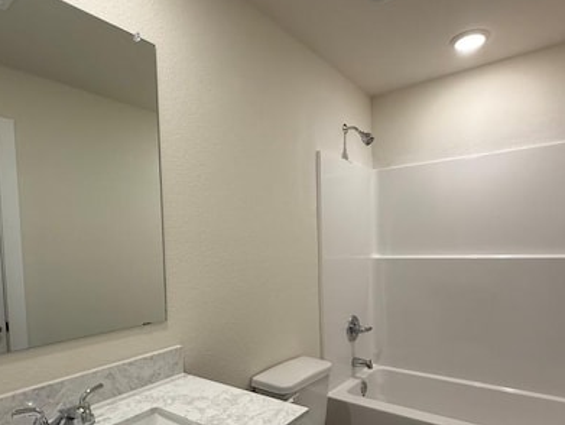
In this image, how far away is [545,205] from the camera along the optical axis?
2.23 m

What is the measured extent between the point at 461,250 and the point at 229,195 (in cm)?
166

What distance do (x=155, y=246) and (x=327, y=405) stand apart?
1.31 meters

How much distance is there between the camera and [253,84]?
187 centimetres

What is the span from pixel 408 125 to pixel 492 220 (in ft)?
2.95

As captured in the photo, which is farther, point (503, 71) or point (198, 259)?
point (503, 71)

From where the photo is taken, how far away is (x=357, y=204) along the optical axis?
2641 mm

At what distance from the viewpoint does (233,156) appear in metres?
1.70

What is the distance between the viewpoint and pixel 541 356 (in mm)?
2111

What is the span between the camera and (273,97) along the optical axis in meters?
1.99

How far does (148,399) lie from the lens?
1.14 metres

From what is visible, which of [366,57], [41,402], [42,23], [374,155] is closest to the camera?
[41,402]

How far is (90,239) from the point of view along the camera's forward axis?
1.22m

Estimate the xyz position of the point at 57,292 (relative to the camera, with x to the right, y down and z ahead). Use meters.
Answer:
(-0.66, 0.25, 1.12)

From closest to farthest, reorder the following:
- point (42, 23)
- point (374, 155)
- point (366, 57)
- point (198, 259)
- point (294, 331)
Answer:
point (42, 23), point (198, 259), point (294, 331), point (366, 57), point (374, 155)

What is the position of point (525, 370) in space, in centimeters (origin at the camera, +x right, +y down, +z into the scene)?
(147, 96, 215)

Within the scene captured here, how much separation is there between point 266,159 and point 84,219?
2.98 feet

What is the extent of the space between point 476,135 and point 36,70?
7.88 feet

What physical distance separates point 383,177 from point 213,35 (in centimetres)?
161

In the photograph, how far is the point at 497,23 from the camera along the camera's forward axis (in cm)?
209

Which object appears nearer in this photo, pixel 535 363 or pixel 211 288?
pixel 211 288

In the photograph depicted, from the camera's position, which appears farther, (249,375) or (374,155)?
(374,155)

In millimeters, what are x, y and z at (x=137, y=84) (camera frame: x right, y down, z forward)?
(-492, -422, 1390)
